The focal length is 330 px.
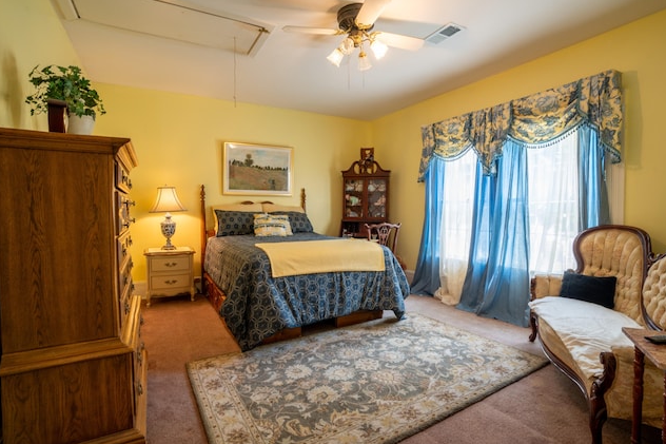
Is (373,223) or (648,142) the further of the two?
(373,223)

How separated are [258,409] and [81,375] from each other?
897 millimetres

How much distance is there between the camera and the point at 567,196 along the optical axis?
2975mm

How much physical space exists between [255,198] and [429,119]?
2.64m

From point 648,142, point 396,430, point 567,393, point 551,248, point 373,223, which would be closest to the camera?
point 396,430

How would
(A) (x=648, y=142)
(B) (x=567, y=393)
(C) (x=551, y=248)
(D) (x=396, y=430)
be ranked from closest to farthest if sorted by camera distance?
(D) (x=396, y=430)
(B) (x=567, y=393)
(A) (x=648, y=142)
(C) (x=551, y=248)

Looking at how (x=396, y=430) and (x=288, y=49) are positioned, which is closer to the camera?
(x=396, y=430)

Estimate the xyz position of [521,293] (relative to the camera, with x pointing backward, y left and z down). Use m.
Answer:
(-3.24, -1.88, 0.71)

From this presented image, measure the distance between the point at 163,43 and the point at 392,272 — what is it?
9.63 ft

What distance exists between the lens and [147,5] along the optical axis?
7.61 feet

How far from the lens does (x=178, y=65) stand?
3.34 m

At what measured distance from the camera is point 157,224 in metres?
4.08

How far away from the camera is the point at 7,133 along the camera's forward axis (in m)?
1.16

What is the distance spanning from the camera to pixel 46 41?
7.20 ft

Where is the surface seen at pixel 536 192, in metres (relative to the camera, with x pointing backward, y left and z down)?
(-3.21, -2.02, -0.29)

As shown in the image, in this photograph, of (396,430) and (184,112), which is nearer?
(396,430)

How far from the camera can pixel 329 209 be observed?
5.24 m

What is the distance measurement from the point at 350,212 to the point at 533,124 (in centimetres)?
266

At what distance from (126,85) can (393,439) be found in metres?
4.43

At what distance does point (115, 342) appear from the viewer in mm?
1354

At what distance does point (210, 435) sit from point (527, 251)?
10.2 feet

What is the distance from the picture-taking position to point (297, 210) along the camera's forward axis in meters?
4.76

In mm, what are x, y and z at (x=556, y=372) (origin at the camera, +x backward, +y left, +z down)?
(-2228, -1539, 1035)
